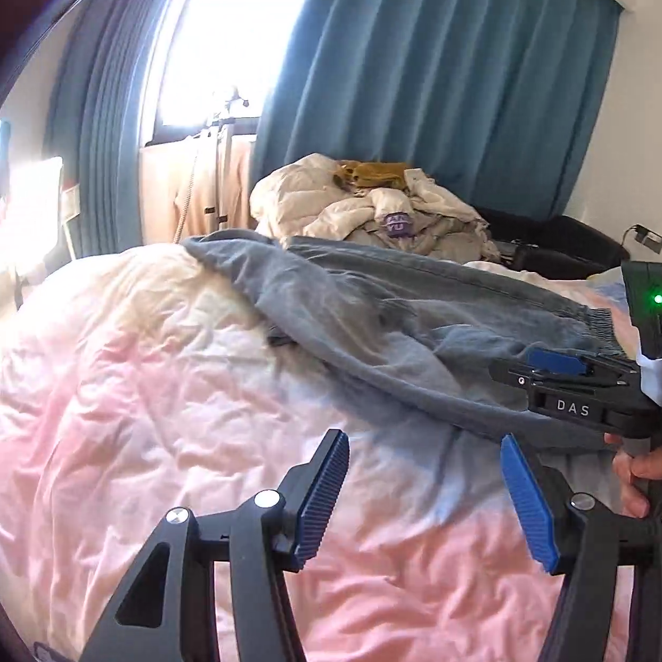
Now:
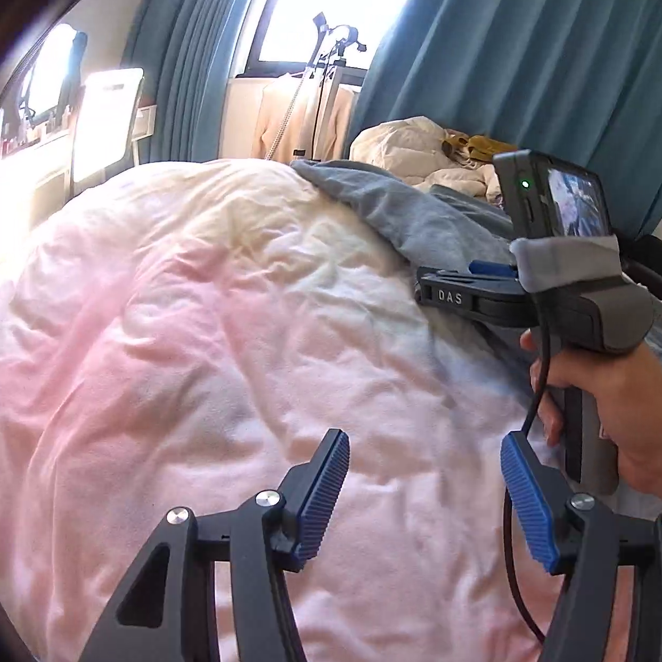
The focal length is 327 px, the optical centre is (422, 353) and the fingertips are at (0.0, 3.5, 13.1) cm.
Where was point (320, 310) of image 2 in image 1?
[197, 367]
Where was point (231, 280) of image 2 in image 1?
[141, 357]
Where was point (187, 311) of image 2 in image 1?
[114, 385]
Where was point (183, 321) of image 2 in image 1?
[113, 392]
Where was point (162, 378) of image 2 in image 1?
[104, 429]
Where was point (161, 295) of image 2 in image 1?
[98, 377]
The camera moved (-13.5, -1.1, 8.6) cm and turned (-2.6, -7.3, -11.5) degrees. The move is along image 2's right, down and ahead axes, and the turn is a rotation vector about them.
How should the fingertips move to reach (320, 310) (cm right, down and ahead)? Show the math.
Same point in image 1: (197, 367)
Lens distortion: too large to triangulate
Depth ~ 26.4 cm
Right of the camera ~ -8.5 cm
Down from the camera ~ -3.6 cm
From the fingertips = (right, down, depth) - fingertips = (-8.5, -3.6, 26.4) - (0.0, 3.5, 13.1) = (-8.5, -7.1, 13.3) cm
Would closing now pinch that exact spot? no
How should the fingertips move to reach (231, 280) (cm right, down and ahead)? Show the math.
Same point in image 1: (141, 357)
Lens distortion: too large to triangulate
Depth ~ 24.7 cm
Right of the camera ~ -16.8 cm
Down from the camera ~ -6.4 cm
From the fingertips = (right, down, depth) - fingertips = (-16.8, -6.4, 24.7) - (0.0, 3.5, 13.1) = (-16.8, -9.9, 11.6) cm
Would closing now pinch that exact spot? no
